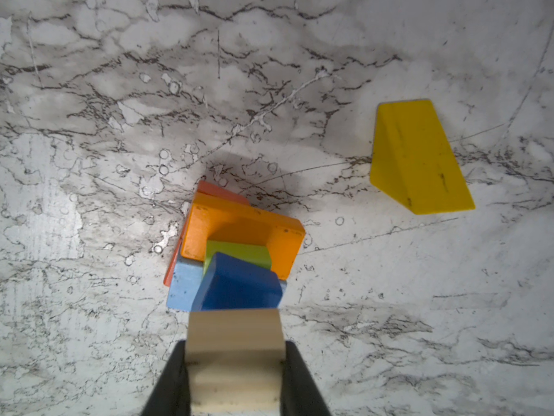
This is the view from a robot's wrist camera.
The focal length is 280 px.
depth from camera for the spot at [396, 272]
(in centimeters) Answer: about 20.0cm
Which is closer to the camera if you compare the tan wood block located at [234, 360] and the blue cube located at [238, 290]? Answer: the tan wood block
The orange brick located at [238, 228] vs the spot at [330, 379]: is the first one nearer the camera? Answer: yes
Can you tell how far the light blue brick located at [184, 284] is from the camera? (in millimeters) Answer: about 138mm
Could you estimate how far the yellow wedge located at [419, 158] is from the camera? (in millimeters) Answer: about 144mm
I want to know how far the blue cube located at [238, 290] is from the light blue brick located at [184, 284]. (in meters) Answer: about 0.043m
